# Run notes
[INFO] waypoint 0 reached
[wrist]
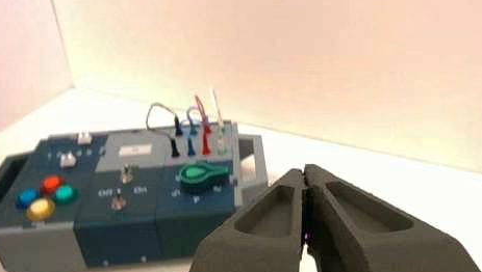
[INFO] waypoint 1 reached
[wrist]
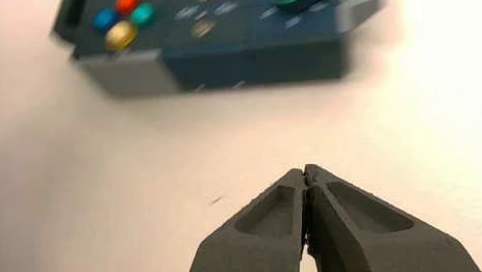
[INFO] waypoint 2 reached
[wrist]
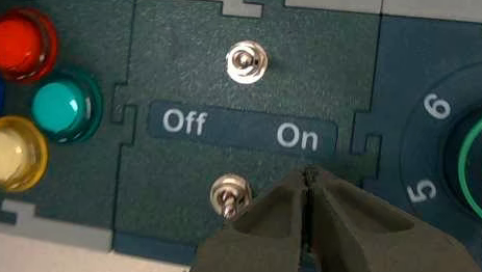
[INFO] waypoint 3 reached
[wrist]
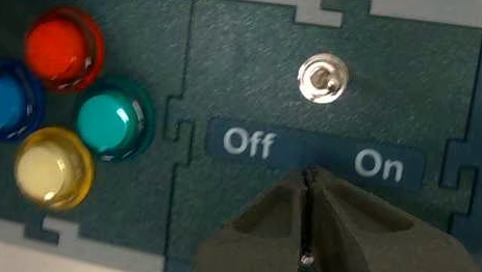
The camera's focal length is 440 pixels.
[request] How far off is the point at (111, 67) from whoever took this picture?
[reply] ~17.0 centimeters
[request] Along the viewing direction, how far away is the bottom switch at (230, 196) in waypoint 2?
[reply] ~17.9 centimeters
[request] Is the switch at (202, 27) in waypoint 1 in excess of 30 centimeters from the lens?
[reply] Yes
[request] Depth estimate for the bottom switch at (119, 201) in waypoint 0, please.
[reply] ~60.3 centimeters
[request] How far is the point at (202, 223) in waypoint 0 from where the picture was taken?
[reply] ~57.7 centimeters
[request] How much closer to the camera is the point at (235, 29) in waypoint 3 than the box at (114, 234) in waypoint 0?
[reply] 42.3 centimeters
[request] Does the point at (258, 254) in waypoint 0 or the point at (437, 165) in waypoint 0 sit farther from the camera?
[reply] The point at (437, 165) in waypoint 0
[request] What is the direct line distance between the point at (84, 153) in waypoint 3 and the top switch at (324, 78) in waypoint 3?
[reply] ~9.7 centimeters
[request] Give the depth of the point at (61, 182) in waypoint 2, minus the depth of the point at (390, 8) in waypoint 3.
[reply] 5.7 centimeters
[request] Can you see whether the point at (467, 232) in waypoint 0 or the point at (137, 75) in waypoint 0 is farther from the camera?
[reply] The point at (137, 75) in waypoint 0
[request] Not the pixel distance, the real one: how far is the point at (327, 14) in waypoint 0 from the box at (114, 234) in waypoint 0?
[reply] ~45.7 centimeters
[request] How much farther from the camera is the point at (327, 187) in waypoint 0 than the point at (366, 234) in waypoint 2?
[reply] 2.8 centimeters
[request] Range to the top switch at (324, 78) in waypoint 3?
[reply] ~15.0 centimeters
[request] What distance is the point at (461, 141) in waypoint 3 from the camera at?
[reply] ~14.2 centimeters
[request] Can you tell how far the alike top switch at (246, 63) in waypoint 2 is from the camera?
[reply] ~17.2 centimeters
